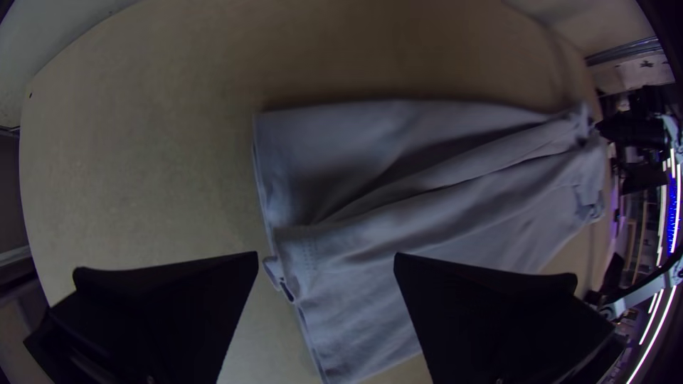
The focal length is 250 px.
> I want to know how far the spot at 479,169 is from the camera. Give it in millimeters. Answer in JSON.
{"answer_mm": 183}
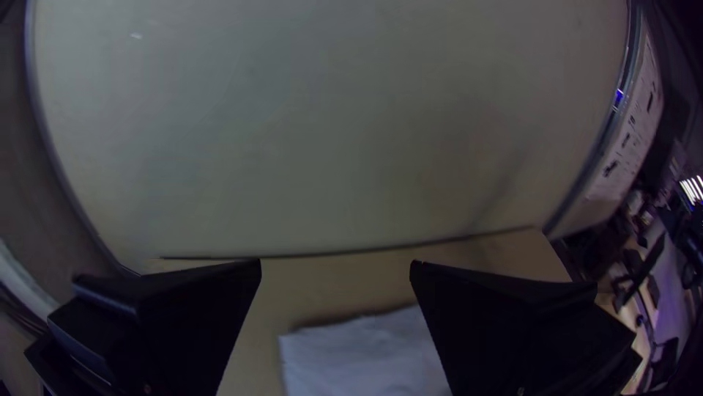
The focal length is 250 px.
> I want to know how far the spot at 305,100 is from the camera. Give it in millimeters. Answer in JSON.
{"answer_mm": 353}
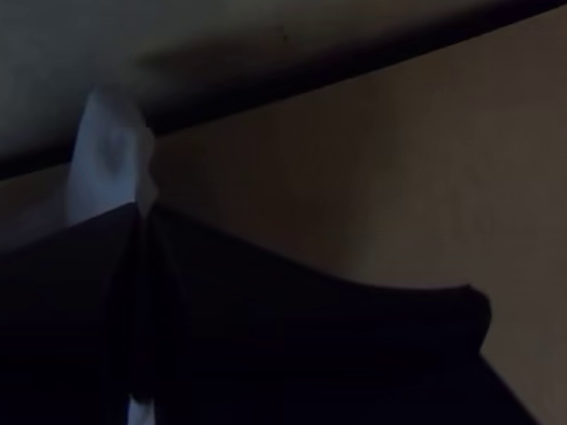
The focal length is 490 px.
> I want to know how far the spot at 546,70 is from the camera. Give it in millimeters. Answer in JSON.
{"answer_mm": 157}
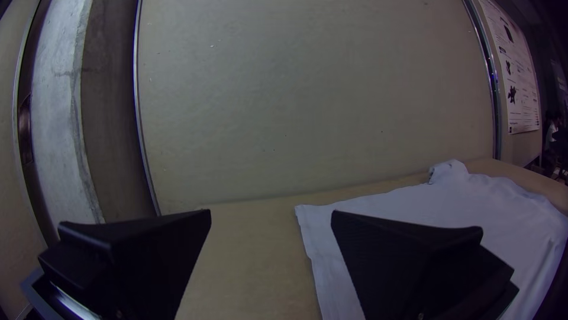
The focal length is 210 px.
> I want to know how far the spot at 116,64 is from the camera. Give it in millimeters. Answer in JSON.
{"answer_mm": 467}
